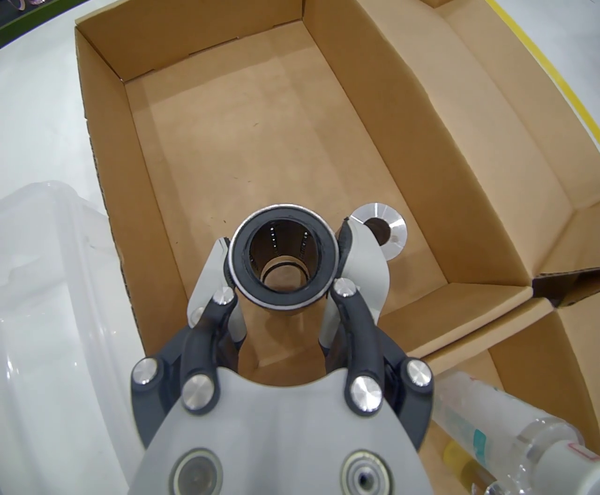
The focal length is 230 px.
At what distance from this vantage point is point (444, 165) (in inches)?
5.67

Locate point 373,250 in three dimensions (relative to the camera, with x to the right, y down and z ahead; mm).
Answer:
(38, 5, 103)

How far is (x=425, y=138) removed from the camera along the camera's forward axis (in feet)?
0.49

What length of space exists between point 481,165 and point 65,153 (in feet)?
1.18

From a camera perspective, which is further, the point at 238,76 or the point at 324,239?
the point at 238,76

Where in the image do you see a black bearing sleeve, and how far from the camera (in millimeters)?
(327,255), 106 millimeters

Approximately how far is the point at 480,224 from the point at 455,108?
0.08 meters

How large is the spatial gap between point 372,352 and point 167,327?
127 mm

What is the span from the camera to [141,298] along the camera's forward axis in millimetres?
127

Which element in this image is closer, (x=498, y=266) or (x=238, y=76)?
(x=498, y=266)

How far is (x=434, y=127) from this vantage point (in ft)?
0.46

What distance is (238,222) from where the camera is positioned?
0.19 meters

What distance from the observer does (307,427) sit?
51mm

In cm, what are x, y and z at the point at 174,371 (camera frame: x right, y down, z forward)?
(-3.8, 4.3, 7.1)

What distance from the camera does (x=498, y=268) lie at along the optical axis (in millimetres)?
132

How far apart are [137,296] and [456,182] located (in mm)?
207

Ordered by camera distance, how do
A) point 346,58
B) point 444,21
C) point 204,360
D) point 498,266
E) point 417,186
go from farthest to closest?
point 444,21
point 346,58
point 417,186
point 498,266
point 204,360

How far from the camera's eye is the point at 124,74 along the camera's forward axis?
21.4 cm
